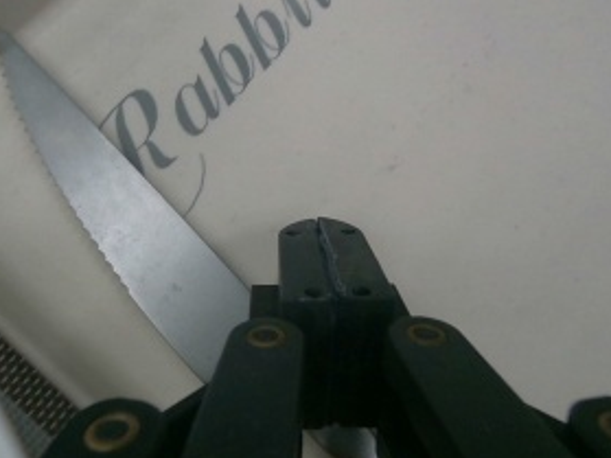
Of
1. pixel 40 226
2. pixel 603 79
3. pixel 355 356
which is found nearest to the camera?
pixel 355 356

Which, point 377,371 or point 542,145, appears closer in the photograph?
point 377,371

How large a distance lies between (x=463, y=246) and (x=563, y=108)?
0.048 meters

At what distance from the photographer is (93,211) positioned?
110mm

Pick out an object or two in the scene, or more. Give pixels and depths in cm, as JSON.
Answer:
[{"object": "shiny metal knife", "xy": [125, 231], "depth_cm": 11.0}]

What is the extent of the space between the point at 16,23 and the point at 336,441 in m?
0.122

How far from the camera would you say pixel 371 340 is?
3.05 inches

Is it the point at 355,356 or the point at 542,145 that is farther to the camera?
the point at 542,145

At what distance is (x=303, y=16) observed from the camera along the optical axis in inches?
4.93

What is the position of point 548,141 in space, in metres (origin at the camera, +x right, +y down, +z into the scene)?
(0.063, -0.023, 0.127)

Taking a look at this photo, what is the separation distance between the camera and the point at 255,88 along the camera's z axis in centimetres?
12.0

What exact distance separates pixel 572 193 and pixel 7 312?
140mm

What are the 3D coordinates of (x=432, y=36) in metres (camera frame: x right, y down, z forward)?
(0.034, -0.051, 0.128)

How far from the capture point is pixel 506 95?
5.02 inches

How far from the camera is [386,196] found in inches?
4.70

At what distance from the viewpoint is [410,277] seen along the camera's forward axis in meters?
0.117

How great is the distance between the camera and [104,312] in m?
0.106

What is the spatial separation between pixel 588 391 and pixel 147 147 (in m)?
0.121
